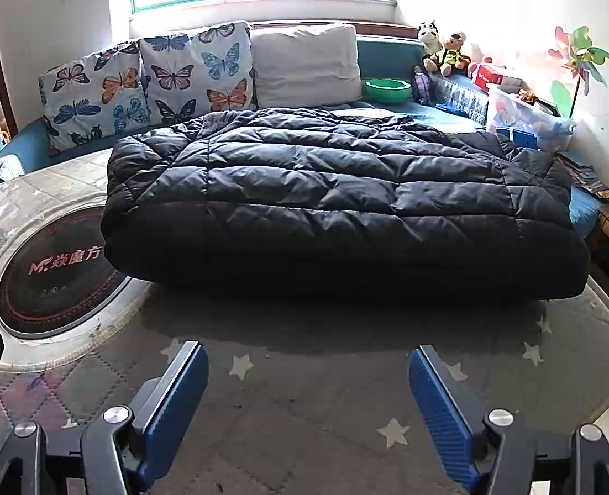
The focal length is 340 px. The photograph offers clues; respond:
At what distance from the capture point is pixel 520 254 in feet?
0.677

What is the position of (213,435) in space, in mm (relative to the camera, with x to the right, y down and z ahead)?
(-54, 111, 173)

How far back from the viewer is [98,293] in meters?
0.263

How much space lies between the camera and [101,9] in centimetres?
130.6

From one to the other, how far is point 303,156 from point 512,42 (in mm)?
1902

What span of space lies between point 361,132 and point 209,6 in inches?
93.99

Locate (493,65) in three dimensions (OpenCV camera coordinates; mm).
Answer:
(1083, -1060, 1525)

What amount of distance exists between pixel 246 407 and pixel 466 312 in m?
0.179

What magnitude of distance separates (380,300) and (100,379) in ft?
0.688

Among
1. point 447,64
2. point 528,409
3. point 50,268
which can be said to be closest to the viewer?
point 528,409

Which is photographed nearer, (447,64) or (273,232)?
(273,232)

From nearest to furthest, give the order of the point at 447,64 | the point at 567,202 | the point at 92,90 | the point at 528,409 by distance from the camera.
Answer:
1. the point at 528,409
2. the point at 567,202
3. the point at 92,90
4. the point at 447,64

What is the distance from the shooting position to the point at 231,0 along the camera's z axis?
1.941 metres

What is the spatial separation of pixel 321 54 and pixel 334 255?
1833mm

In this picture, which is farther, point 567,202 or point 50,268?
point 50,268

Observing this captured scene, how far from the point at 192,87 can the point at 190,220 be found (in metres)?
1.642

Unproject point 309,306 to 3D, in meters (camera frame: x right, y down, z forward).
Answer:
(0.004, 0.045, 0.252)

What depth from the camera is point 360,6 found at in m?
2.260

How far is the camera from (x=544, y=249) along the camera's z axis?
204 mm

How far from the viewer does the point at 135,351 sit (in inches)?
8.57

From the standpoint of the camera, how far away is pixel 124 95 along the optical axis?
4.814ft

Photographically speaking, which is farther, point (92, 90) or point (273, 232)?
point (92, 90)

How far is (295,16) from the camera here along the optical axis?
2148 mm
